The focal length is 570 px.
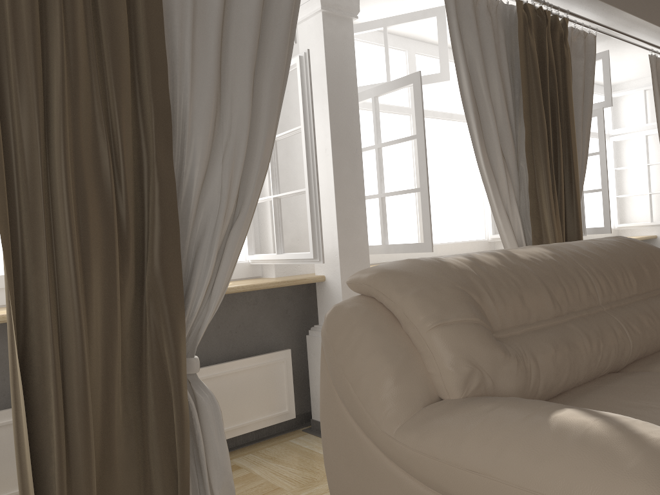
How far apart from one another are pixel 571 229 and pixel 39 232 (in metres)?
2.83

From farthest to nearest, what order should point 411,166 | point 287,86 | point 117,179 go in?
point 411,166 → point 287,86 → point 117,179

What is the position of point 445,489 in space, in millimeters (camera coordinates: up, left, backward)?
(-557, -266, -1314)

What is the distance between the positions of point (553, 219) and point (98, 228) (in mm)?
2344

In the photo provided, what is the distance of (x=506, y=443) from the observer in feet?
3.99

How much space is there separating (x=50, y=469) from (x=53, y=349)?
332mm

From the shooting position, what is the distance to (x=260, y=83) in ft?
7.00

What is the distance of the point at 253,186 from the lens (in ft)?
6.75

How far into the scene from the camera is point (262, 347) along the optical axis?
291 cm

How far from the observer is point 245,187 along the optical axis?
2.09 meters

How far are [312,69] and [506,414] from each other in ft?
6.76

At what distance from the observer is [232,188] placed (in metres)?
2.00

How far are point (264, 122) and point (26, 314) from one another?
3.36ft

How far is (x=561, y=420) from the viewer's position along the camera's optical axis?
3.96 ft

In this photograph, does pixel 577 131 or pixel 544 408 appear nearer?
pixel 544 408

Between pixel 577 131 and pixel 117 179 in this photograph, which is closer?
pixel 117 179

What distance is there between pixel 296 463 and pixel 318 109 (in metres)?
1.67

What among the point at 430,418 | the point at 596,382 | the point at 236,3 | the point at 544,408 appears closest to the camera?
the point at 544,408

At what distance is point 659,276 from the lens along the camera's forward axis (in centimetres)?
245

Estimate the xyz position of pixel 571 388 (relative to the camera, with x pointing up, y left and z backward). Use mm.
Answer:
(-442, -758, -1794)

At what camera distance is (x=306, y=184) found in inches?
96.3

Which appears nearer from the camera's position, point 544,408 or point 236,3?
point 544,408

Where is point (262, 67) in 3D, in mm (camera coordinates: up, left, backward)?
(676, 255, -2146)
